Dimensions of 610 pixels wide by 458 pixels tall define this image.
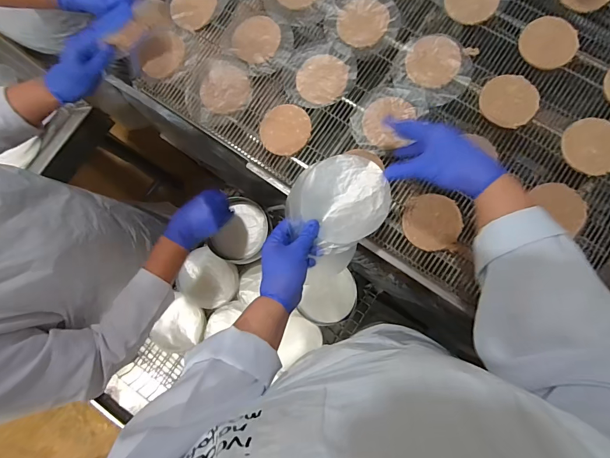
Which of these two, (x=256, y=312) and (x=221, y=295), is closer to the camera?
(x=256, y=312)

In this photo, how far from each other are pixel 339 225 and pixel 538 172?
331 mm

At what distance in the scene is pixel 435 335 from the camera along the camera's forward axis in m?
0.789

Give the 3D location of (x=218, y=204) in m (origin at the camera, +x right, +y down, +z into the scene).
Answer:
(-0.162, -0.047, 0.672)

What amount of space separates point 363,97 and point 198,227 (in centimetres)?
36.8

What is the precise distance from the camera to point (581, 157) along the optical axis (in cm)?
54.6

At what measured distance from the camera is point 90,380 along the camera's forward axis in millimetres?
552

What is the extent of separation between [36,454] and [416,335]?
5.947 feet

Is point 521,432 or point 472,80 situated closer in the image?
point 521,432

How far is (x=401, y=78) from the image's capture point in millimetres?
589

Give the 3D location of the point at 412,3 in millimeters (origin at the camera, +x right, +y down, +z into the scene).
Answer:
(181, -379, 597)

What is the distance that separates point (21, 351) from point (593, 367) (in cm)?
63.1

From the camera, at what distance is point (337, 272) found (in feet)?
2.478

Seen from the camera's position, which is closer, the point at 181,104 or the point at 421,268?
the point at 421,268

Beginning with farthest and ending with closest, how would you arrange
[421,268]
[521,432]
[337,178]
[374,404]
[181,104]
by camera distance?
[181,104]
[421,268]
[337,178]
[374,404]
[521,432]

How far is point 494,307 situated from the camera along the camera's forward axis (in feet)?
1.278

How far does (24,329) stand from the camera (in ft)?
1.578

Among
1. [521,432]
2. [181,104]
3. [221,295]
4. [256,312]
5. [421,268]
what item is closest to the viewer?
[521,432]

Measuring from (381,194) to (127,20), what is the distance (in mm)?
478

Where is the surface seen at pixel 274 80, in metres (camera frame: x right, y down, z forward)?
(-0.052, -0.254, 0.609)

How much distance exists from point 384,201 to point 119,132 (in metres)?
1.552

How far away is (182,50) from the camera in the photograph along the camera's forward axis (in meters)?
0.633

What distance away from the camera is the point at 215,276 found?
2.818 feet
